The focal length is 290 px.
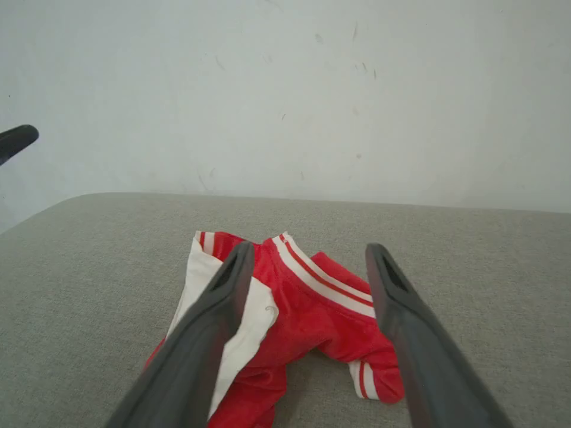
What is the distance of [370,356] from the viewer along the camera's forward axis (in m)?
0.214

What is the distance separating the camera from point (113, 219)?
52.4 cm

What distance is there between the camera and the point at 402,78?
0.494 meters

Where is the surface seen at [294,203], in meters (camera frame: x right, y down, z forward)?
(0.016, -0.019, 0.517)

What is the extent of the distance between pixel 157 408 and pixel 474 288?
1.069ft

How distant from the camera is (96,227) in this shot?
50.5 centimetres

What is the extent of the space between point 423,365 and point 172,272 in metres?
0.344

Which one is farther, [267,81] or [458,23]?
[267,81]

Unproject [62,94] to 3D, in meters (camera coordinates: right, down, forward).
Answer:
(-0.549, -0.295, 0.749)

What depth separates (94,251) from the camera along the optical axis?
0.431 m

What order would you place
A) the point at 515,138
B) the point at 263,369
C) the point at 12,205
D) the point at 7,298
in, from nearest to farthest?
the point at 263,369 → the point at 7,298 → the point at 515,138 → the point at 12,205

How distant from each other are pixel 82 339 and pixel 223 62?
20.16 inches

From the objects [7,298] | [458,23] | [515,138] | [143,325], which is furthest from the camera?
[515,138]

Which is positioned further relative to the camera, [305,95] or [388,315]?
[305,95]

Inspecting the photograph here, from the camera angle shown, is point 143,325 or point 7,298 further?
point 7,298

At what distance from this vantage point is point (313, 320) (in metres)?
0.221

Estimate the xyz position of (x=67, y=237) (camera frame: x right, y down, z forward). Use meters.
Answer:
(-0.342, 0.037, 0.484)

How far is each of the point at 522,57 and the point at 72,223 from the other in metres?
0.798

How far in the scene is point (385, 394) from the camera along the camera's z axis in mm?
205

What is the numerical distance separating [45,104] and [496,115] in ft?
3.407

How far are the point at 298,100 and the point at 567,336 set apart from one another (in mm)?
525

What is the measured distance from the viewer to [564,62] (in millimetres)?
406

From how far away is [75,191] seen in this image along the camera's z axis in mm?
933
